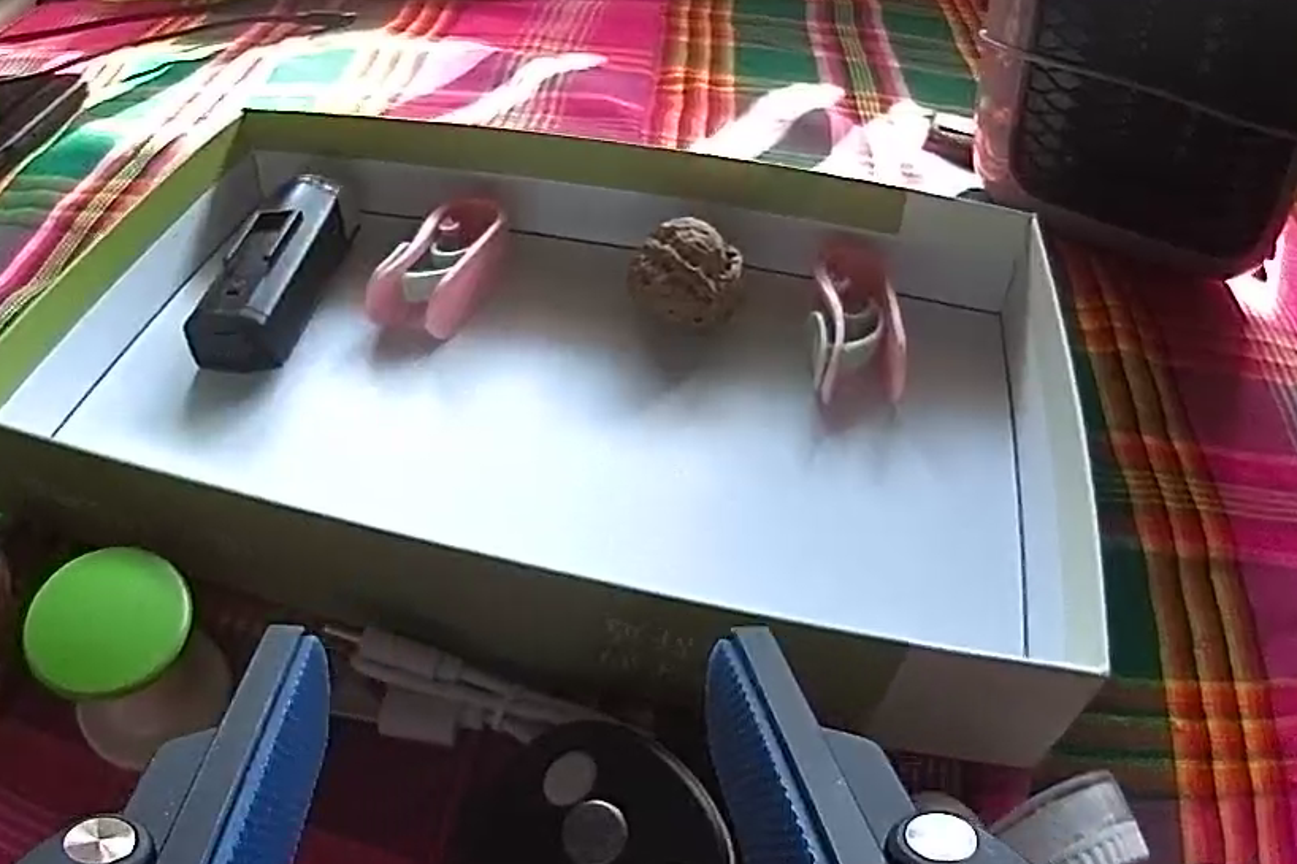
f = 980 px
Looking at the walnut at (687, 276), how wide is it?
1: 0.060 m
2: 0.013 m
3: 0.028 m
3
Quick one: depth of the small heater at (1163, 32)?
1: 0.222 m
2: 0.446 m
1
